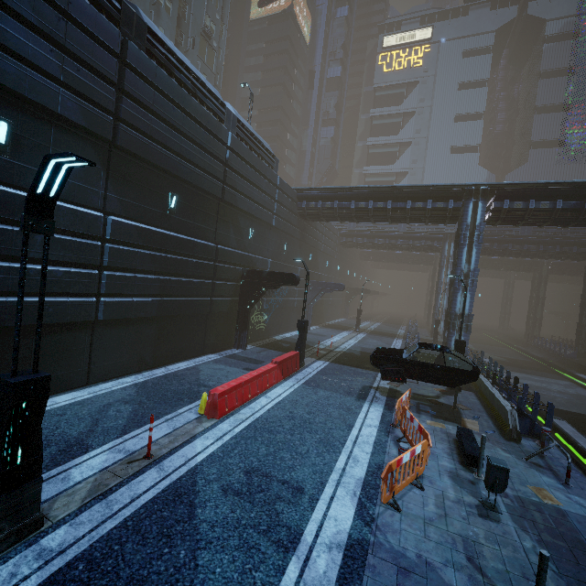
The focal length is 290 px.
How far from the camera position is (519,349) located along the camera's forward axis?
37188 mm

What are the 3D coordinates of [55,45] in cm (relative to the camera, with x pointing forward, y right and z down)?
(813, -660, -687)

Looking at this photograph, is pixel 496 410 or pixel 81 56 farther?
pixel 496 410

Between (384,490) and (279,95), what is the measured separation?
5934 centimetres

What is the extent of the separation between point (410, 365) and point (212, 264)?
413 inches

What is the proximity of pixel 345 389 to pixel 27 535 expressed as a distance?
1049cm

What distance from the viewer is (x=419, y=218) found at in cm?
2167

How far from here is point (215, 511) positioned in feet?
17.6

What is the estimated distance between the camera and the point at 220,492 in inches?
231

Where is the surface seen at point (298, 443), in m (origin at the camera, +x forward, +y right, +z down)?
(7.99, 0.16, 4.11)

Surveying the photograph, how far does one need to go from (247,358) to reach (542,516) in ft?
41.4

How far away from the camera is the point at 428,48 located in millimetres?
57656

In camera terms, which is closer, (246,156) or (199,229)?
(199,229)

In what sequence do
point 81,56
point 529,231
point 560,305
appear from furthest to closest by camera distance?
1. point 560,305
2. point 529,231
3. point 81,56

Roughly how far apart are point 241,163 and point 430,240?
2603 centimetres

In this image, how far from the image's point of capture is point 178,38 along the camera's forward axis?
3047cm

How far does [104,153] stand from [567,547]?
15387mm

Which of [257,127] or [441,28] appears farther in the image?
[441,28]

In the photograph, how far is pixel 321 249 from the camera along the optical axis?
32094 mm

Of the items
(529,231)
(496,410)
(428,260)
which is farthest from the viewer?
(428,260)

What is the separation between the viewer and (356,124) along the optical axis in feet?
253

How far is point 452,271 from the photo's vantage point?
72.5 ft

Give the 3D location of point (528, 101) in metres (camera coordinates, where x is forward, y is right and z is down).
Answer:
(55.97, 45.04, -36.64)
